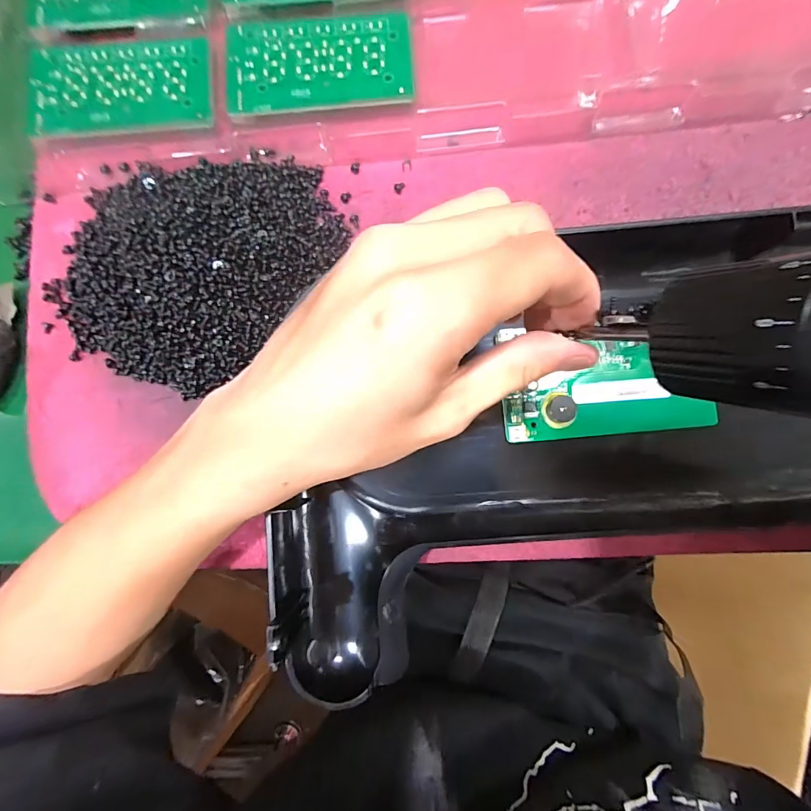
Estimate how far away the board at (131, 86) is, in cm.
23.8
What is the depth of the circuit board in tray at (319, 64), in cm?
23.7
